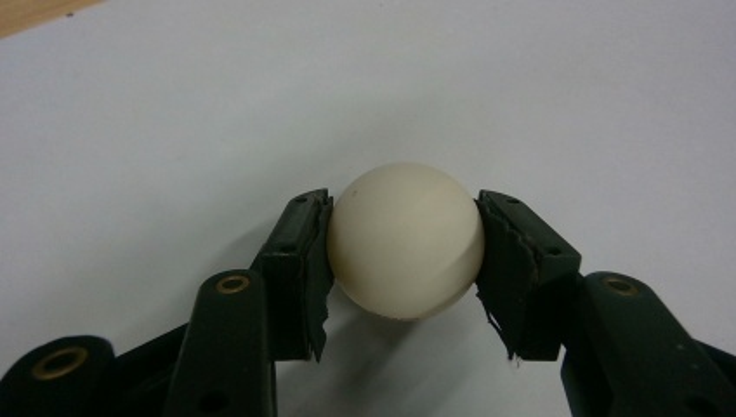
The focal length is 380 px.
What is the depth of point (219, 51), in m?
0.155
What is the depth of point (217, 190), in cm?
12.8
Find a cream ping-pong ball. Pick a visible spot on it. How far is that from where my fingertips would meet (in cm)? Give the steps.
Where the fingertips would meet: at (400, 234), depth ≈ 11.4 cm
Cream ping-pong ball: at (405, 230), depth ≈ 7.2 cm
Ahead = object depth − fingertip depth = 7.2 − 11.4 = -4.2 cm
Right of the fingertips ≈ -0.2 cm
Down from the fingertips ≈ -0.3 cm
Straight-line distance = √(ahead² + right² + down²) = √((-4.2)² + (-0.2)² + (-0.3)²) = 4.2 cm
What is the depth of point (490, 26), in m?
0.178
